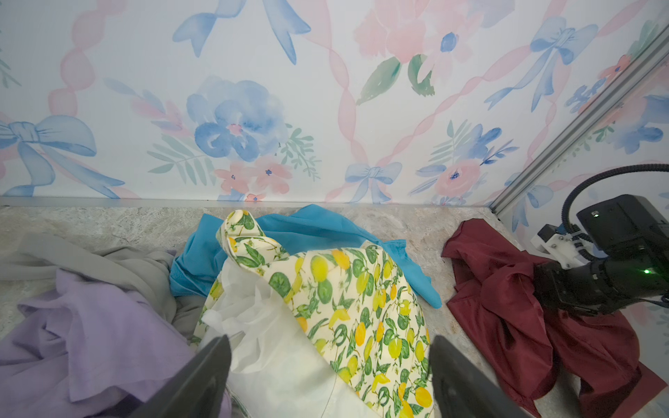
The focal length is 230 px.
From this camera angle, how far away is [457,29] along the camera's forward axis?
37.7 cm

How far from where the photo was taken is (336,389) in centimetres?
23.5

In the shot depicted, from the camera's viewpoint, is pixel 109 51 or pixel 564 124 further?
pixel 564 124

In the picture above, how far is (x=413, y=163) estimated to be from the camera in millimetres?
560

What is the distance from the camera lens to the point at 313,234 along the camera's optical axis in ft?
1.364

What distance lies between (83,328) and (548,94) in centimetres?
84.7

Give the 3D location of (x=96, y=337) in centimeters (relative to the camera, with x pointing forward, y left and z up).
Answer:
(20.2, 20.2, -10.0)

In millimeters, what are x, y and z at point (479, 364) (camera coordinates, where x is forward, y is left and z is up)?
(399, -258, -240)

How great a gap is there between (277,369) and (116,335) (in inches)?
5.59

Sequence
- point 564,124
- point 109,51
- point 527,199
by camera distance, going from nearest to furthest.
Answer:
point 109,51 < point 564,124 < point 527,199

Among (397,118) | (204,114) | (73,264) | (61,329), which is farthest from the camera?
(397,118)

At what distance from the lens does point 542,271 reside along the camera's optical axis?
407 mm

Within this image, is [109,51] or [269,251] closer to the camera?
[269,251]

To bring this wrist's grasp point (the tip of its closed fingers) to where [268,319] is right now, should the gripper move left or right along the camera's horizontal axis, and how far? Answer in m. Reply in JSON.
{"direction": "left", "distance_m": 0.054}

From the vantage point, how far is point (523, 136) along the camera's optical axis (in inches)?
23.40

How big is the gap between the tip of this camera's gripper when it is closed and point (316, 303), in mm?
107

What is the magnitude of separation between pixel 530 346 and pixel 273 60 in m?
0.580

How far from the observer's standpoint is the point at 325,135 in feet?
1.467

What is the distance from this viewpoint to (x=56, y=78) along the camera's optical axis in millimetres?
291

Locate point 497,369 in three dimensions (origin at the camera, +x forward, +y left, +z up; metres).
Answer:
(0.388, -0.280, -0.241)

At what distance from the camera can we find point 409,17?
348mm

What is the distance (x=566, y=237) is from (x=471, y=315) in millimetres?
236

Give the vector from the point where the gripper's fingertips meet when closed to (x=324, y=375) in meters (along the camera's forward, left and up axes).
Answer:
(0.142, 0.004, -0.101)

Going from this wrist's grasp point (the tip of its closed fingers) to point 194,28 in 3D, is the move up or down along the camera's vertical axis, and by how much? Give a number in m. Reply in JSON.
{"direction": "up", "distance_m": 0.269}

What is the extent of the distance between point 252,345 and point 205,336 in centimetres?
6.7

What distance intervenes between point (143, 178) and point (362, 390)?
1.511 feet

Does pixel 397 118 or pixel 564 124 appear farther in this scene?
pixel 564 124
